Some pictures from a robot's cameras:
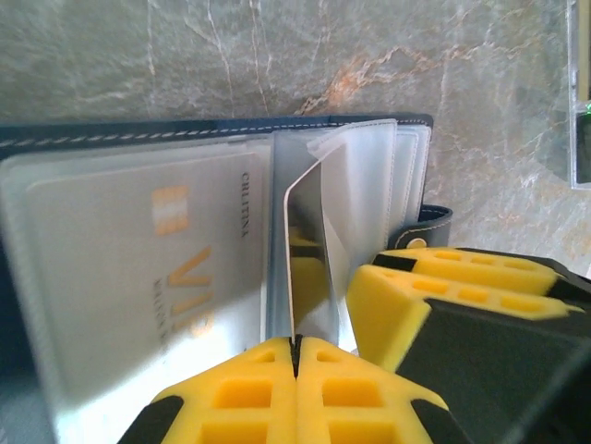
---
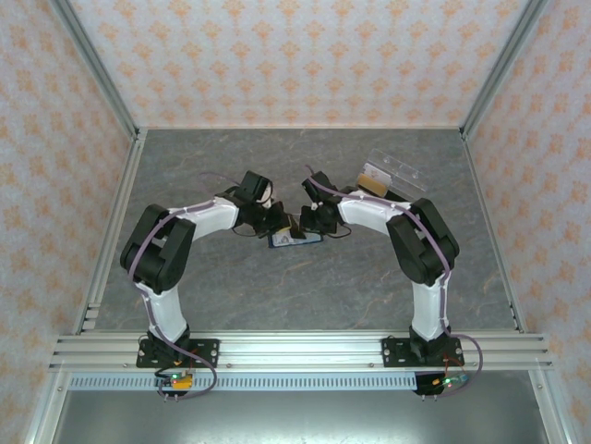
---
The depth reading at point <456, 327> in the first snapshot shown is 93 mm.
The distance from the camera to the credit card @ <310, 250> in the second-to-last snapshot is 116 mm.
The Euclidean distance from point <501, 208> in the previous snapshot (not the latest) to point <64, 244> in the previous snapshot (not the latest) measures 250 mm.
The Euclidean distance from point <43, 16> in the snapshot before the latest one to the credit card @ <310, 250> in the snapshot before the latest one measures 86 mm.
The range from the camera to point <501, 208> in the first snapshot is 240 mm.
